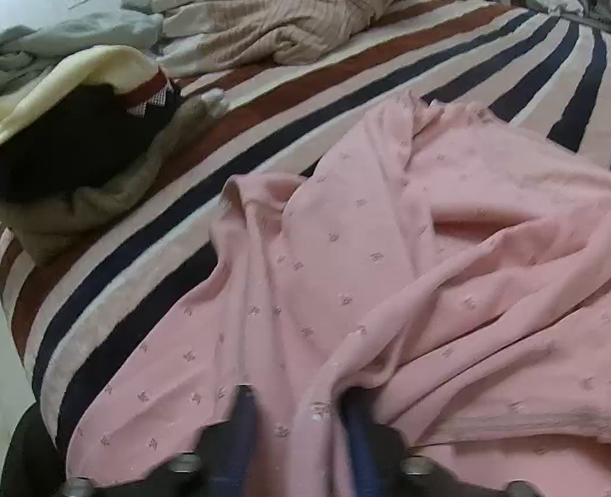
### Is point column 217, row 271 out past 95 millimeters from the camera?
Yes.

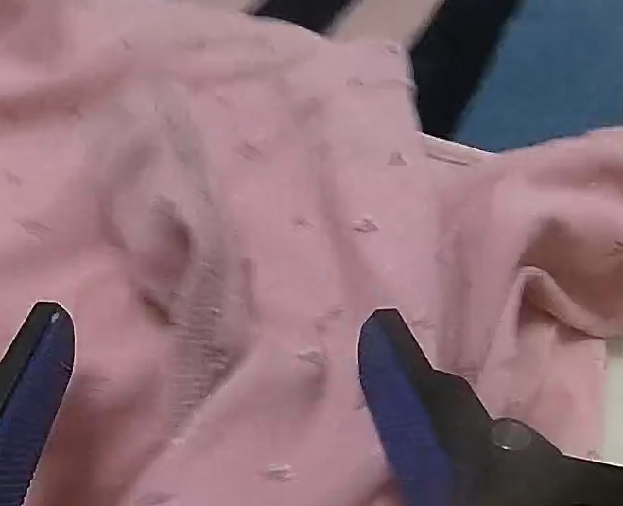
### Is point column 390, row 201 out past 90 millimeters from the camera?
Yes.

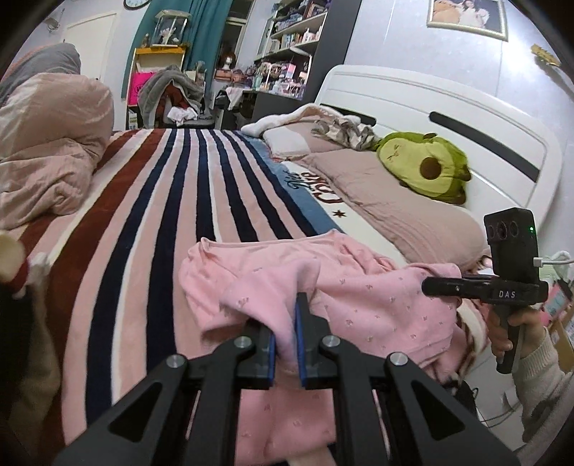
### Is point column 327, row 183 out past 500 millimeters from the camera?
Yes.

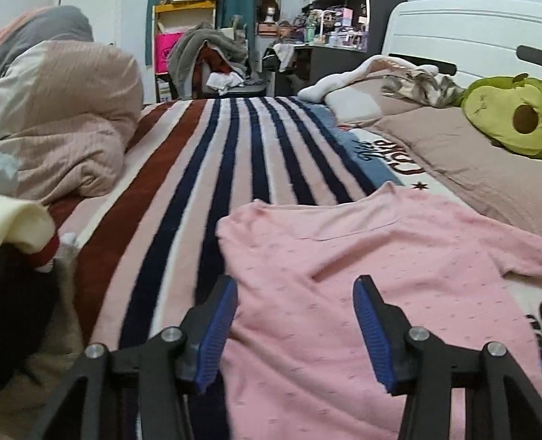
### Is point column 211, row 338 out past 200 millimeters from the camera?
No.

